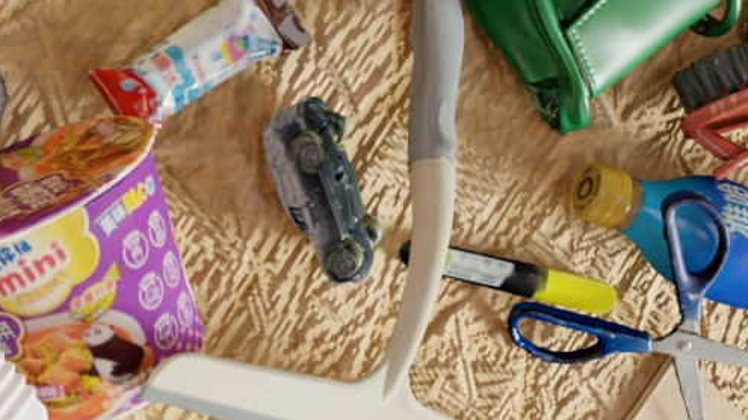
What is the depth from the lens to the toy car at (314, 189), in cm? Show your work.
Edge pixels: (294, 103), (353, 282)
Physical span across the line of sight ~ 8.8 cm
Span in pixels = sqrt((353 - 294)**2 + (282 - 103)**2) = 188 px
Focal length ~ 1390 px
Distance from the camera = focal length * physical span / span in pixels = 1390 * 8.8 / 188 = 65.1 cm
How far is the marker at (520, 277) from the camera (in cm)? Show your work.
Edge pixels: (444, 262), (616, 301)
Physical span across the line of sight ~ 9.0 cm
Span in pixels = sqrt((616 - 444)**2 + (301 - 262)**2) = 176 px
Distance from the camera = focal length * physical span / span in pixels = 1390 * 9.0 / 176 = 71.1 cm
